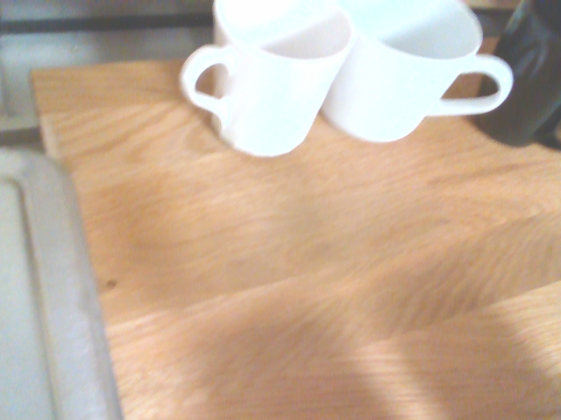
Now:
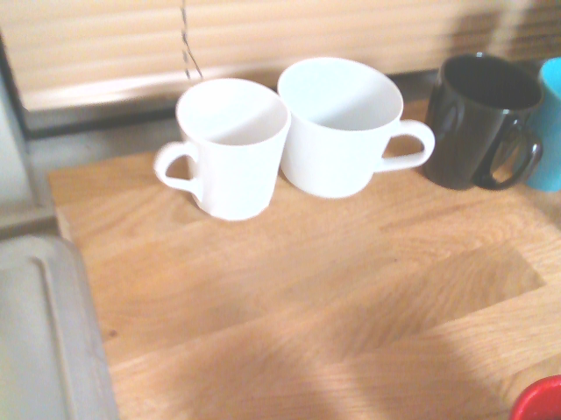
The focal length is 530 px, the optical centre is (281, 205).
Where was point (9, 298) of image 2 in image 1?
out of view
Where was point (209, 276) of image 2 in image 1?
[231, 221]
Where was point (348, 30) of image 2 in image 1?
out of view
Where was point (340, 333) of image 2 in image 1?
[386, 304]
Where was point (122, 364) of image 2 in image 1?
[124, 323]
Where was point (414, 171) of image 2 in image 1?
[466, 119]
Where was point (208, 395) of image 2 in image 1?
[231, 369]
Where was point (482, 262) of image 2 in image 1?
[541, 232]
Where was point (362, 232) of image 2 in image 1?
[408, 185]
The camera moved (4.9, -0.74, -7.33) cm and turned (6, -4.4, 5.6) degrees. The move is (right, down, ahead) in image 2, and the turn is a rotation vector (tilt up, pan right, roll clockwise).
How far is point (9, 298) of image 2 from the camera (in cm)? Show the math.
In image 1: out of view, so can't triangulate
Estimated depth ~ 35.0 cm
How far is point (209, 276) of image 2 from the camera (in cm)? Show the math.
In image 1: (231, 221)
Lens distortion: small
With the camera's turn undone = (231, 221) rotated by (-6, 4.4, -5.6) degrees = (276, 280)
Shift in x = 276 - 209 = 67 px
Pixels from centre = 276 - 281 = -5 px
Depth = (focal length * move right - pixels from centre * move ahead) / shift = (530 * 4.9 - (-5) * (-7.33)) / 67 = (2597 - 36.65) / 67 = 2560.35 / 67 = 38.2 cm
